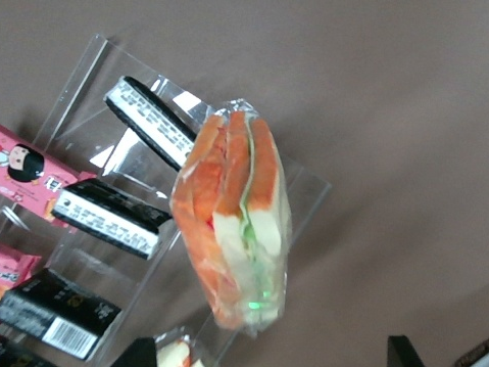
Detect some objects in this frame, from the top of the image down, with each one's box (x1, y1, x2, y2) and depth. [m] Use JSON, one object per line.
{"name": "black snack box", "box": [104, 77, 196, 170], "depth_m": 0.266}
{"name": "snack bag", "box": [172, 102, 291, 333], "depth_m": 0.172}
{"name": "black snack box", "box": [52, 178, 172, 259], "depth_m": 0.278}

